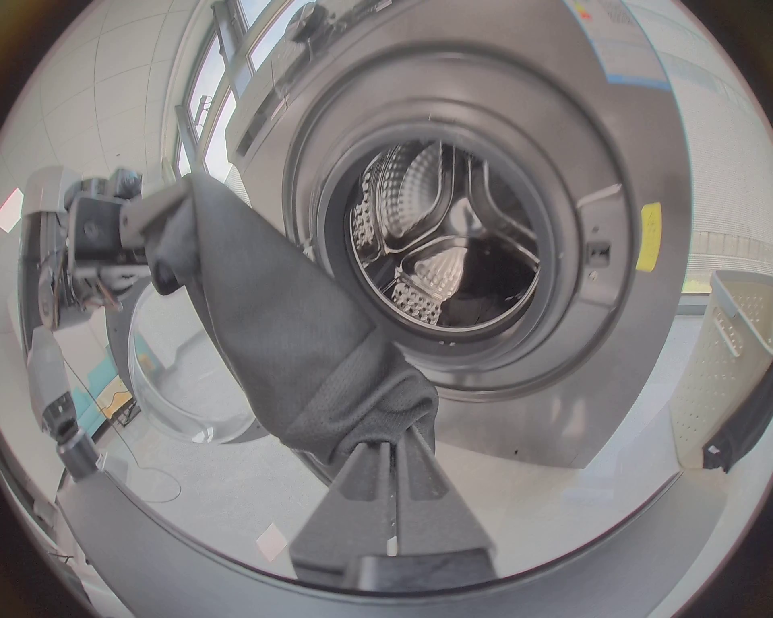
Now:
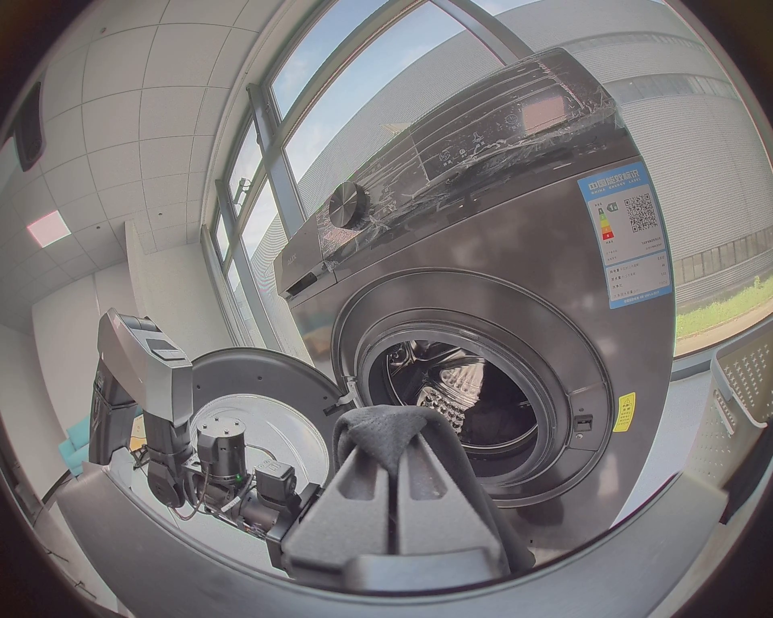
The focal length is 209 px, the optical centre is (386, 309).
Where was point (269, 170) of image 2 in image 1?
[233, 81]
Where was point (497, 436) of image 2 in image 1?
[479, 321]
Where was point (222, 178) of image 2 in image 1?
[182, 103]
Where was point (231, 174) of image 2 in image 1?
[191, 96]
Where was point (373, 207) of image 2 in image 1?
[332, 14]
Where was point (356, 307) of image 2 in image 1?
[310, 136]
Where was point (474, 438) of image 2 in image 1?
[452, 323]
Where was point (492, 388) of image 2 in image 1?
[471, 279]
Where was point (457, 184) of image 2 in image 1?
out of view
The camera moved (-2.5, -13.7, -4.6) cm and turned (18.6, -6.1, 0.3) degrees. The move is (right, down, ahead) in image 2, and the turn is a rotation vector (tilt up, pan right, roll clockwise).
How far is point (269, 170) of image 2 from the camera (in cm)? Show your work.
In image 1: (233, 81)
Lens distortion: too large to triangulate
Depth by eye ≈ 122.5 cm
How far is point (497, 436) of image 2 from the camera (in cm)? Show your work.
In image 1: (479, 321)
Lens distortion: too large to triangulate
Depth by eye ≈ 37.7 cm
